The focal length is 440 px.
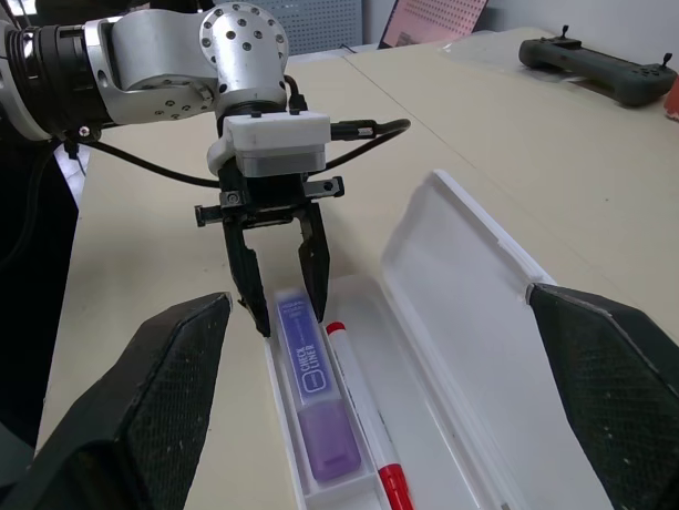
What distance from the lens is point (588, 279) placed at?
332mm

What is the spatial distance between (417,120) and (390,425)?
0.40 m

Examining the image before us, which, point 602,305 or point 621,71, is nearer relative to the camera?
point 602,305

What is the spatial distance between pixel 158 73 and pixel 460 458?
0.27m

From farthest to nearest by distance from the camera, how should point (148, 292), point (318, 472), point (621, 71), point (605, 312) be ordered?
1. point (621, 71)
2. point (148, 292)
3. point (318, 472)
4. point (605, 312)

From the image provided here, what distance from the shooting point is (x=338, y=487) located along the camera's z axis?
0.23 m

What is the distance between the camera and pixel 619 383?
0.230ft

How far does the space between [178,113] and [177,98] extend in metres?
0.02

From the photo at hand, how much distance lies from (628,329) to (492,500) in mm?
189

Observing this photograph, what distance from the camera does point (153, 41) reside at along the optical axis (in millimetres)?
246

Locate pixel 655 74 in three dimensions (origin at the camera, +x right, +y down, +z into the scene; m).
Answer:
(0.399, -0.228, 0.547)

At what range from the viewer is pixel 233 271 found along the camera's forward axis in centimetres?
26.8

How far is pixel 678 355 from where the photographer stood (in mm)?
66

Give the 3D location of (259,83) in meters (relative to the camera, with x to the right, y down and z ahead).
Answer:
(-0.047, -0.101, 0.258)

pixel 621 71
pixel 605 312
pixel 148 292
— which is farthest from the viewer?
pixel 621 71

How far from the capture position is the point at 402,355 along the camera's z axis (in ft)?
0.95

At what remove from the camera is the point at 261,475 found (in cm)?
23.9

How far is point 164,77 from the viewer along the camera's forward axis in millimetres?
248

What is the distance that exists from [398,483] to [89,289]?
0.28 metres

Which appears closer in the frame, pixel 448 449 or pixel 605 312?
pixel 605 312

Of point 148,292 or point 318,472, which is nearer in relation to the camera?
point 318,472

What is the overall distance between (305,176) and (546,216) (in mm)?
241

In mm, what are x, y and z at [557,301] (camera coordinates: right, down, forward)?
(45, 10, 90)
